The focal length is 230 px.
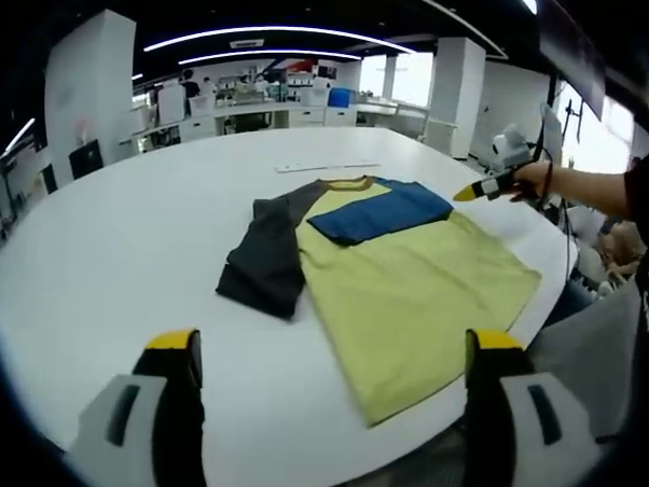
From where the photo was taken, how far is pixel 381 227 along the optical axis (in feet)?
1.190

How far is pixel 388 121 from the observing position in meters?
2.833

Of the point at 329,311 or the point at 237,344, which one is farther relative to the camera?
the point at 329,311

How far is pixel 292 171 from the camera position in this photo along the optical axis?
557 mm

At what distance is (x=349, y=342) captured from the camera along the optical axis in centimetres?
21.2

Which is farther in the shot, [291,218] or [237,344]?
[291,218]

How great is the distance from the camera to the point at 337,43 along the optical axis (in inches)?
186.40

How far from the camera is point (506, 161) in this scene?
29.3cm

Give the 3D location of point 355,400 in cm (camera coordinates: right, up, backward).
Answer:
(2.6, -13.7, -16.4)

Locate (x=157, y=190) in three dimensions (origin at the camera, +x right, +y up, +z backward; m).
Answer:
(-0.445, 0.138, -0.476)

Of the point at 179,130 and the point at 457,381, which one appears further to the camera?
the point at 179,130

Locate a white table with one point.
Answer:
(105, 253)

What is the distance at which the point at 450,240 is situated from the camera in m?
0.352

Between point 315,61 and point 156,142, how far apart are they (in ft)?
17.652

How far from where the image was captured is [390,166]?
63.4cm

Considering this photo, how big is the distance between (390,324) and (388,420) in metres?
0.105

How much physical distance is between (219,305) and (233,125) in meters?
3.267

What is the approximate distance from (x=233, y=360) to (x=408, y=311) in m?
0.194
